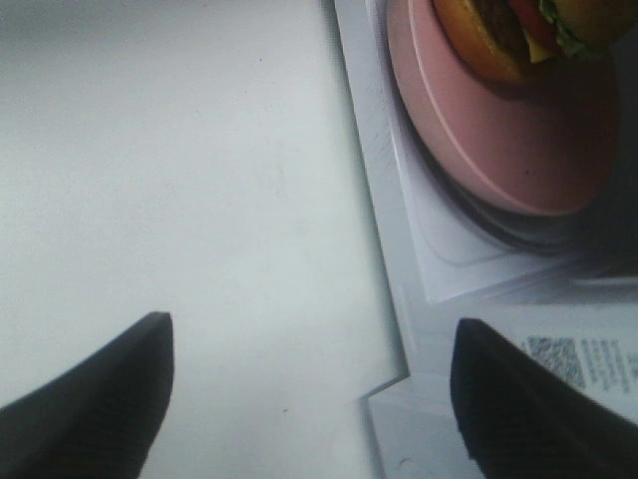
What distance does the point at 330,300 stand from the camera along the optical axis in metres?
0.298

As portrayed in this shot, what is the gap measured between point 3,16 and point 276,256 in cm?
17.4

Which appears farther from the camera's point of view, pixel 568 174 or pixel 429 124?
pixel 568 174

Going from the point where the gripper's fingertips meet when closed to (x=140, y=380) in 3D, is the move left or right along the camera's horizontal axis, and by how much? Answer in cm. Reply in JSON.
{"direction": "left", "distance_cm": 3.3}

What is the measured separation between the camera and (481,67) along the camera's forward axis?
0.310m

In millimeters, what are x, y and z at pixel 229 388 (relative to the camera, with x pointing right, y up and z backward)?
(-46, -87, -259)

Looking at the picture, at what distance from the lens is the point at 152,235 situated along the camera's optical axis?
249mm

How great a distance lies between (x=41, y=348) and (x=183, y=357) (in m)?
0.063

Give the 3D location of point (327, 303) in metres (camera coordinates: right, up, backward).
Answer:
(0.005, -0.049, -0.297)

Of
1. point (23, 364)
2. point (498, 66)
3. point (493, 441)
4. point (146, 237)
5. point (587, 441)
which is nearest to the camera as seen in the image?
point (587, 441)

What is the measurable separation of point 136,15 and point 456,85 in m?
0.186

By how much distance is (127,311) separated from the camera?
237 mm

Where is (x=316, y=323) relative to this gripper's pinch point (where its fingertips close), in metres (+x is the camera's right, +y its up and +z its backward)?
(-0.002, -0.029, -0.171)

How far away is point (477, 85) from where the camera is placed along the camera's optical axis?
1.036 ft

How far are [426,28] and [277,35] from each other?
89 mm

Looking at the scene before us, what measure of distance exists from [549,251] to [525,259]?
2.8cm

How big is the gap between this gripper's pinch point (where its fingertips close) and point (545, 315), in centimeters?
13.6

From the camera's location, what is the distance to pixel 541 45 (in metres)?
0.289

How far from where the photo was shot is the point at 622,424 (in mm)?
80

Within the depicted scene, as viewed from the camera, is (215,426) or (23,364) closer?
(23,364)

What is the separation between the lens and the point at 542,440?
8.6 cm

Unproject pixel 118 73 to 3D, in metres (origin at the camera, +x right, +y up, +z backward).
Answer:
(-0.101, 0.074, -0.253)

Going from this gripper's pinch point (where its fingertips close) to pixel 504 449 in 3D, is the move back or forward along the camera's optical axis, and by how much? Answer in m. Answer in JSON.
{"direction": "back", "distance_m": 0.022}

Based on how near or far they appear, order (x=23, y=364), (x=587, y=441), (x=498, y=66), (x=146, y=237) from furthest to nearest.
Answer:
1. (x=498, y=66)
2. (x=146, y=237)
3. (x=23, y=364)
4. (x=587, y=441)

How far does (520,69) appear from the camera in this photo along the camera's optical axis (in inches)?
12.03

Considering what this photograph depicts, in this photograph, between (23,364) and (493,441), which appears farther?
(23,364)

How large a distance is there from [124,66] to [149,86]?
1.5cm
